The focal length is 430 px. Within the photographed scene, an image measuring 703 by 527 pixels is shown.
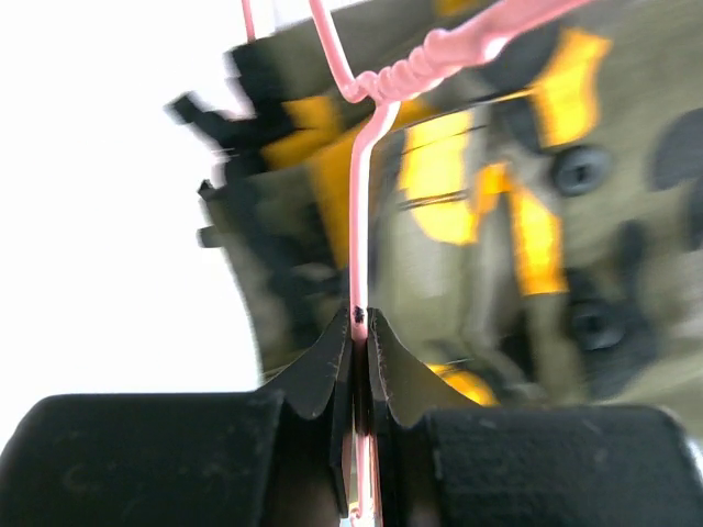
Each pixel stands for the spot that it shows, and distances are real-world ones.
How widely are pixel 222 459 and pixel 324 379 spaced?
0.186ft

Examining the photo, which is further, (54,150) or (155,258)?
(155,258)

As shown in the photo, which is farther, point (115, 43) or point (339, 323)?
point (115, 43)

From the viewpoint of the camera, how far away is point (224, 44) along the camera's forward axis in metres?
0.603

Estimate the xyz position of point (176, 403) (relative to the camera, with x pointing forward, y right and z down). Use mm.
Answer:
(34, -14, 11)

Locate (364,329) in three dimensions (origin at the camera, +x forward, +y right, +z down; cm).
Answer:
(12.3, 0.2, 1.9)

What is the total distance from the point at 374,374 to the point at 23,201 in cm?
36.5

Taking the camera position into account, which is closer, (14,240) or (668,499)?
(668,499)

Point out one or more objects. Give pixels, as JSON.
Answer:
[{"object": "pink hanger", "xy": [357, 220]}]

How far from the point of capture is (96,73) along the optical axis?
402 mm

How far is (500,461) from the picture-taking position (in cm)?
3.0

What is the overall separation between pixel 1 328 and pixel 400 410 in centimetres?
36.1

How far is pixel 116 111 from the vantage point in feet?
1.380

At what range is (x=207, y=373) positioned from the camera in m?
0.522

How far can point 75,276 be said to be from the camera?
36.8cm

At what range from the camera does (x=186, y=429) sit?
0.106ft

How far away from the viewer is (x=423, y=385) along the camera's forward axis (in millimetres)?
83

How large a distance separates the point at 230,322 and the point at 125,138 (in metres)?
0.258
